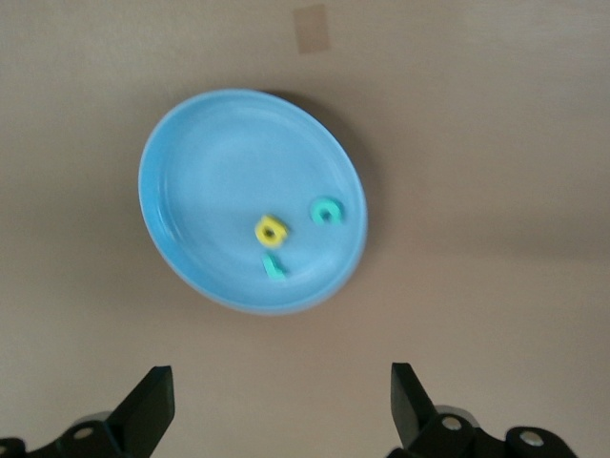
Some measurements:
Depth reading at the spot at pixel <441, 114>? Tell me briefly.
Answer: Somewhere near 10.6 inches.
Depth reading at the spot at pixel <186, 25>? Tell me briefly.
Answer: Somewhere near 10.9 inches.
Depth reading at the blue plate at <219, 153>? Tell me briefly.
Answer: Somewhere near 12.2 inches.
Depth reading at the spot at pixel <294, 218>? Tell me briefly.
Answer: Somewhere near 12.7 inches.
